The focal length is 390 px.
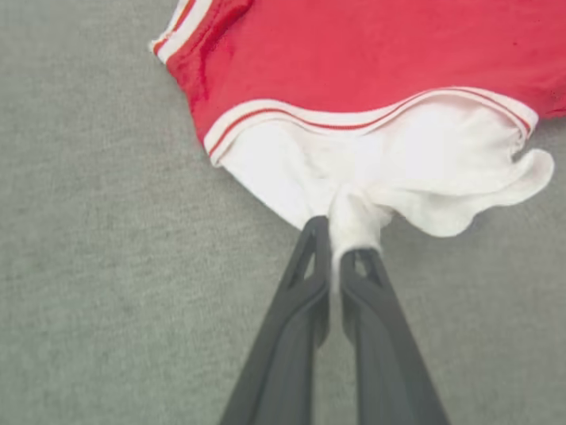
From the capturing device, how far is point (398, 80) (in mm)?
211

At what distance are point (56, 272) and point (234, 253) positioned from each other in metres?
0.074

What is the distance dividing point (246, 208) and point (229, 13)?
131 millimetres

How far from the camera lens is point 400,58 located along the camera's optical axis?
0.723 ft

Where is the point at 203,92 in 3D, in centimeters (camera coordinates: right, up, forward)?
(-4.2, 6.6, 21.9)

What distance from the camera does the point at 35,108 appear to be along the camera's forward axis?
0.753 ft

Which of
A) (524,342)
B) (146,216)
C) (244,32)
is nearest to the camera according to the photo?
(524,342)

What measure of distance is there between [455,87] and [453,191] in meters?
0.071

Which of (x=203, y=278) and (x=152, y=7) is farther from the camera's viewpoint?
(x=152, y=7)

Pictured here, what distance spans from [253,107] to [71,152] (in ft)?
0.306

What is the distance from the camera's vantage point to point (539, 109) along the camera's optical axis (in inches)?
7.56

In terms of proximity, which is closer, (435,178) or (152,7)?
(435,178)

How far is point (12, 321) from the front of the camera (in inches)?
6.93

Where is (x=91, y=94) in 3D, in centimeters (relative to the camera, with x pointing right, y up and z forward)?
(-10.3, 6.6, 23.1)

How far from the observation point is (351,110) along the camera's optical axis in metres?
0.202

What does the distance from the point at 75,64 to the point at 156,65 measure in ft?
0.157

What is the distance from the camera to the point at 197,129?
20.9 cm

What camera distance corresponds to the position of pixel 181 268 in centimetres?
18.0

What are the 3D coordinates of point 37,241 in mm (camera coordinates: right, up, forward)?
(-106, -12, 190)

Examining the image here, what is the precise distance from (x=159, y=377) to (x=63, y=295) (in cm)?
5.5

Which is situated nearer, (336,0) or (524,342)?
(524,342)

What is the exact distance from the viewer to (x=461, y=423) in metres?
0.149

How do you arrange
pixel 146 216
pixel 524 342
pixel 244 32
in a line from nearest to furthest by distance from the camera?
pixel 524 342, pixel 146 216, pixel 244 32
